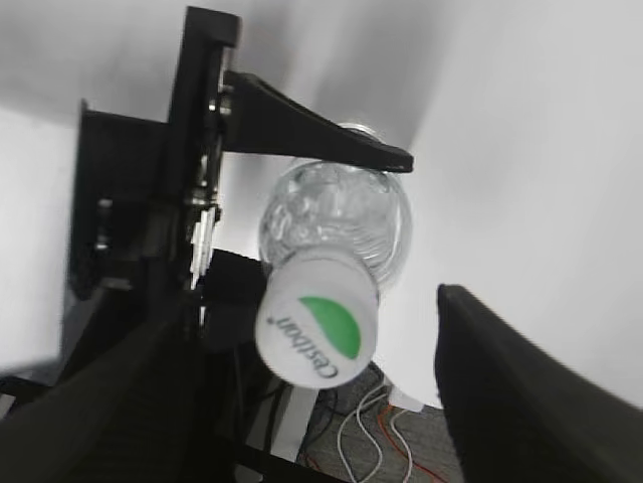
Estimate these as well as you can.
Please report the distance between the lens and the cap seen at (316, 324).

12.1 cm.

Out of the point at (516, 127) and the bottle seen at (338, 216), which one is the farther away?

The point at (516, 127).

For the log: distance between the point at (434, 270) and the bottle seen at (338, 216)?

14.3 cm.

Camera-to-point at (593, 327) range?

30.9 cm.

